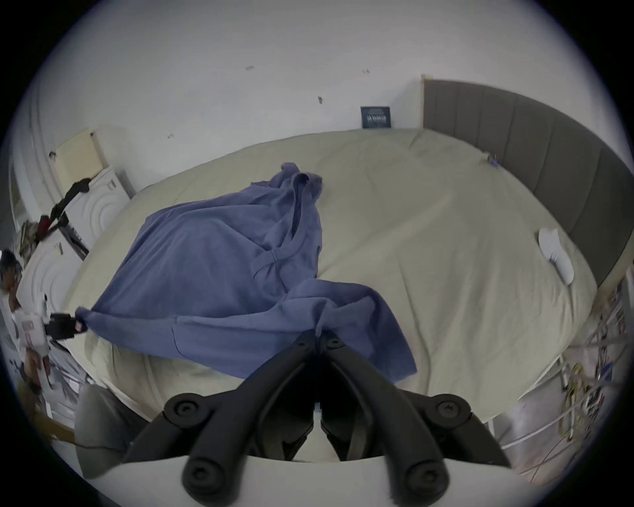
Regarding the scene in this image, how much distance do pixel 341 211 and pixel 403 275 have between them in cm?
16.7

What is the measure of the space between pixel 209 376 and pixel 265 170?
0.556 m

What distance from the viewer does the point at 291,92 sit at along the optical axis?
76.1 centimetres

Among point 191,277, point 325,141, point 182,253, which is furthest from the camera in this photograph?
point 325,141

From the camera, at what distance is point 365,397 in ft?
0.170

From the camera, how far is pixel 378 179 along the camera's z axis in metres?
0.405

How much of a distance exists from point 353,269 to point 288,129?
39.81 inches

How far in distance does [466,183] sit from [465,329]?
0.370 m

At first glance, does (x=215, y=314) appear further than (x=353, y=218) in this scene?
No

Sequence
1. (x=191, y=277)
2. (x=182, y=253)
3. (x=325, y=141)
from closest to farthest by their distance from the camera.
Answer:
(x=191, y=277) → (x=182, y=253) → (x=325, y=141)

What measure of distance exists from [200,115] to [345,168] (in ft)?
3.377

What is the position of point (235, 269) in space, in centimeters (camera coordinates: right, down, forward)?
(-12.6, 2.5, 27.1)

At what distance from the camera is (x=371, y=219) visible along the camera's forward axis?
31.6 cm

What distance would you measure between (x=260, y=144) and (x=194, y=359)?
3.450 feet

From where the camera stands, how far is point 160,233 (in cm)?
40.4

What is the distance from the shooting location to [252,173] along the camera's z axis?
55.2 centimetres

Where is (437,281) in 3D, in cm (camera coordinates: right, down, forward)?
(16.4, 3.7, 22.0)

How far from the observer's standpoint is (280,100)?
0.792 m

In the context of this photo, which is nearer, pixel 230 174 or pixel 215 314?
pixel 215 314

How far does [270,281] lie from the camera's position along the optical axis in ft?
0.770

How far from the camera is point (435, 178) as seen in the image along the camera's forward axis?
0.376 metres

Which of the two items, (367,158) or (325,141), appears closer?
(367,158)

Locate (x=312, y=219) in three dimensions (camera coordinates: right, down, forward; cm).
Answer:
(-0.7, -5.9, 32.5)
